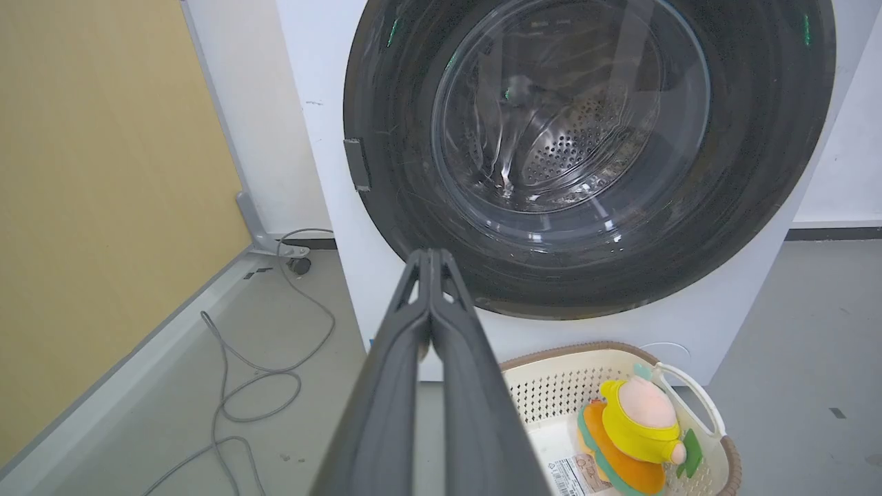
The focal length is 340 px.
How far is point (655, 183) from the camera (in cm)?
42.2
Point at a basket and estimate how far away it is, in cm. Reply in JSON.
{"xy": [555, 377], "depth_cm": 54.4}
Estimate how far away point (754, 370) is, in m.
0.62
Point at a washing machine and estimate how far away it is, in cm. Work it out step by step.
Pixel: (574, 140)
Opposite edges: (323, 191), (803, 191)
Span in the image = 803 − 323 = 480 px
Real span ≈ 60.1 cm
Depth = focal length × real span ÷ span in the image = 340 × 60.1 ÷ 480 = 42.6 cm
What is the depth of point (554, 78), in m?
0.40
